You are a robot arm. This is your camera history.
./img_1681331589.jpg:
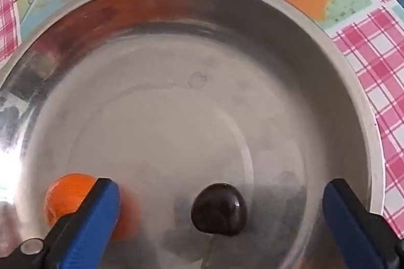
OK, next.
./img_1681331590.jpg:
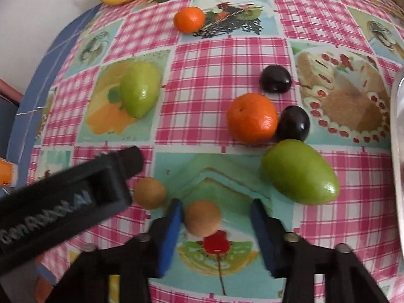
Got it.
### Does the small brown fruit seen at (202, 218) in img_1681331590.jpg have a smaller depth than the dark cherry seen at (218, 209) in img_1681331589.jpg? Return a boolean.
true

